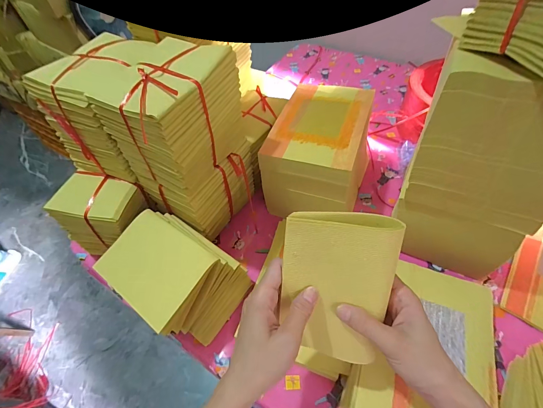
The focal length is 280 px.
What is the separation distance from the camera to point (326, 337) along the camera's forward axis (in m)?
0.309

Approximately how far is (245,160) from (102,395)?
1.129m

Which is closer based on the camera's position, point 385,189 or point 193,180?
point 193,180

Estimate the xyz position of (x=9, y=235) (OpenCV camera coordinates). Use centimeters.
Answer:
(-135.4, 16.2, 146.2)

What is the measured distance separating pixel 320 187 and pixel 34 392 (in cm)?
136.2

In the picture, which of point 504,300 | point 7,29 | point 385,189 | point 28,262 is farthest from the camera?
point 28,262

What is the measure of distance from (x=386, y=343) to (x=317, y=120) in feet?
1.273

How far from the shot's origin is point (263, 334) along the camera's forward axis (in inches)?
9.83

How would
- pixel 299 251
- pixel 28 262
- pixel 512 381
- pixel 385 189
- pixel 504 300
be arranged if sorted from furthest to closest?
pixel 28 262
pixel 385 189
pixel 504 300
pixel 512 381
pixel 299 251

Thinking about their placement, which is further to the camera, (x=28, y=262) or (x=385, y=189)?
(x=28, y=262)

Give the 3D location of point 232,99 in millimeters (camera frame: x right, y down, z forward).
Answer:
(-59, -157, 427)

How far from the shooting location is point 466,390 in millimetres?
247

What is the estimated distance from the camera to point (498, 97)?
285mm

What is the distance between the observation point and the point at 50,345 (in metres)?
1.164

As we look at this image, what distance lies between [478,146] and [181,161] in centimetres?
35.7

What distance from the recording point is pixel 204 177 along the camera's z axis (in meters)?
0.437

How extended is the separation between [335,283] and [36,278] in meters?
1.608

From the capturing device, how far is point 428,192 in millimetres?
398

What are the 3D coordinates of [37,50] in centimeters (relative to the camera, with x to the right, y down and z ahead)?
(-102.1, -66.6, 123.1)

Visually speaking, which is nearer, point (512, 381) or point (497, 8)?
point (497, 8)

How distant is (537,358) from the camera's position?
353mm

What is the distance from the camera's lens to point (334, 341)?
30.8 cm

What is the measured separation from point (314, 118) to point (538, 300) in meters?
0.473
